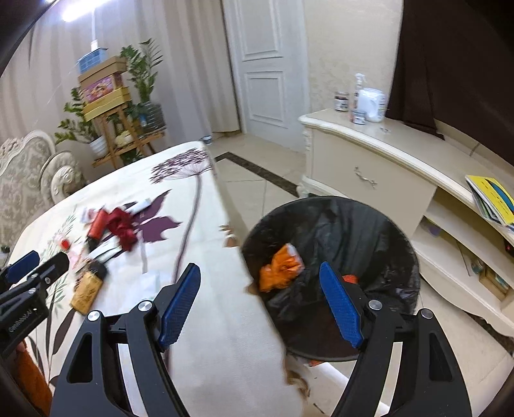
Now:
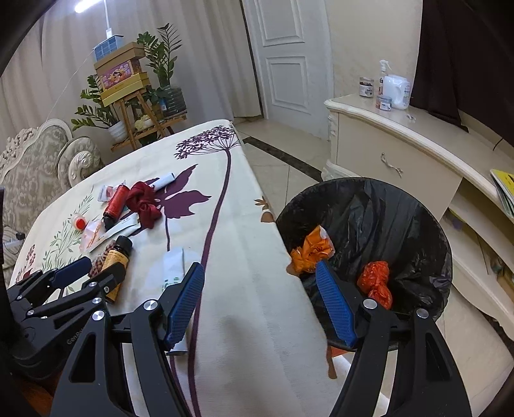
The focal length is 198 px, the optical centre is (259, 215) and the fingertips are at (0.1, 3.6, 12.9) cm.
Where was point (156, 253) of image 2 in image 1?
[134, 274]
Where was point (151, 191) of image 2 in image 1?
[128, 217]
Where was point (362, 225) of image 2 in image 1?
[329, 241]
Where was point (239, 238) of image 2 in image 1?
[204, 262]
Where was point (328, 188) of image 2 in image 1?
[294, 208]
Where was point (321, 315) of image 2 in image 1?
[291, 327]
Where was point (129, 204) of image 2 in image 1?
[109, 227]
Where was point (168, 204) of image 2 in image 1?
[144, 229]
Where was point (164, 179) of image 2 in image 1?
[141, 204]
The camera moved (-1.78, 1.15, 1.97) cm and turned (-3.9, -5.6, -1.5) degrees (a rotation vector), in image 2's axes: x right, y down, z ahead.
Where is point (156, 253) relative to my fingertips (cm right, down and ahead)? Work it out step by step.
Match in image 1: (134, 274)
Lens distortion: too large to triangulate
Depth by eye: about 17.0 cm
Right of the camera: about -9.9 cm
Down from the camera: about 3.7 cm
From the fingertips = (right, down, depth) - fingertips = (-9.9, 3.7, 17.0) - (0.1, 3.6, 12.9) = (-10.0, 0.1, 4.1) cm
Is that point where the fingertips would close? no
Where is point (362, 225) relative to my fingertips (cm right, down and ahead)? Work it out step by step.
Match in image 1: (329, 241)
Lens distortion: too large to triangulate
Depth by eye: about 29.5 cm
Right of the camera: about 17.0 cm
Down from the camera: about 1.6 cm
From the fingertips = (right, down, depth) - fingertips = (17.0, 1.6, 29.5) - (0.1, 3.6, 12.9) = (16.9, -2.0, 16.6) cm
Is that point where the fingertips would close? no
